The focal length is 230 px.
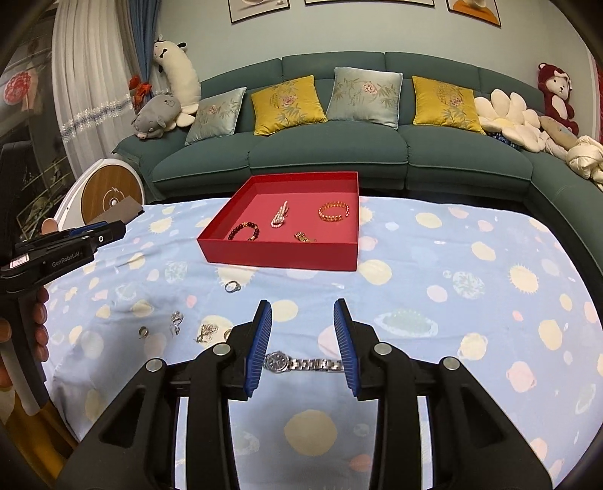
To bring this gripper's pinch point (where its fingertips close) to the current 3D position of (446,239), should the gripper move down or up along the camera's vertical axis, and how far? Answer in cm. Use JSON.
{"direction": "up", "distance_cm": 4.5}

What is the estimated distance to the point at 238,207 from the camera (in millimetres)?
453

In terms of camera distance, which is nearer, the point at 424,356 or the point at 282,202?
the point at 424,356

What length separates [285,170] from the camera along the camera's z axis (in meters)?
0.964

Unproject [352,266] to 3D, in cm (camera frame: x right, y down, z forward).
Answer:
(6.7, 2.9, 29.8)

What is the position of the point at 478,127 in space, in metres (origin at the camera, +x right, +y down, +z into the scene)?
(0.943, -0.625, 0.853)

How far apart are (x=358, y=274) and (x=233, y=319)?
17.1cm

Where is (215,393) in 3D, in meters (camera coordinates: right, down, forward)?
(-0.026, 0.044, 0.055)

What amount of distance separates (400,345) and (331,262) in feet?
0.455

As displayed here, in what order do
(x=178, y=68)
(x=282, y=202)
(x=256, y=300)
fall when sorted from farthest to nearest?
(x=178, y=68) > (x=282, y=202) > (x=256, y=300)

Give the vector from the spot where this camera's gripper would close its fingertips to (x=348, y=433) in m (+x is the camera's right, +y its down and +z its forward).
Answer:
(0.039, 0.128, 0.020)

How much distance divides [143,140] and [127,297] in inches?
51.22

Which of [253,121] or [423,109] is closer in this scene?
[423,109]

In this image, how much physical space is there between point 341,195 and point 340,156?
48.3 centimetres

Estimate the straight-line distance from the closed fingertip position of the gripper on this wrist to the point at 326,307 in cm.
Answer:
14.4

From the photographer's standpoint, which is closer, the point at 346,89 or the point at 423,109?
the point at 423,109

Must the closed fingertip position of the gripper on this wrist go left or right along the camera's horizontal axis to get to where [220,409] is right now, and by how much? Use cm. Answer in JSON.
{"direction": "left", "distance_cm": 2.4}

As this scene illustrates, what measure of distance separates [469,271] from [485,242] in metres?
0.091

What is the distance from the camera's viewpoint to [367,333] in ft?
0.293

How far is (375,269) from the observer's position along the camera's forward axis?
302 mm

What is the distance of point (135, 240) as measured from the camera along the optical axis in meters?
0.455

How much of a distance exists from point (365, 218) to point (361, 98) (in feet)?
3.324

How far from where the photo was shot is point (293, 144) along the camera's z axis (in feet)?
3.139

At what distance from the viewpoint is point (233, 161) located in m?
1.017

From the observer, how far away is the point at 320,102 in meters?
1.199

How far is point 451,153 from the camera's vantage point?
759 millimetres

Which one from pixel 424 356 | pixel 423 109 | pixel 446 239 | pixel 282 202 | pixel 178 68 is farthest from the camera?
pixel 178 68
